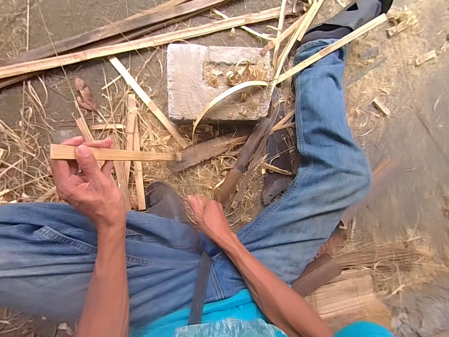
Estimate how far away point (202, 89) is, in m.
0.503
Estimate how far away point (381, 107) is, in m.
0.675
